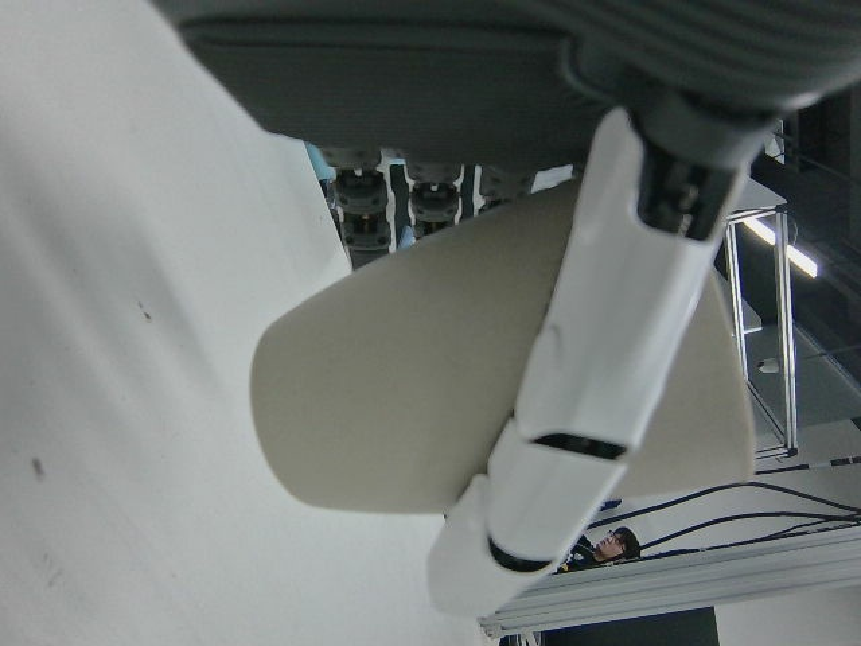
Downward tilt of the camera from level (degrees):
11
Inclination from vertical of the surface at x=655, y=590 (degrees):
3
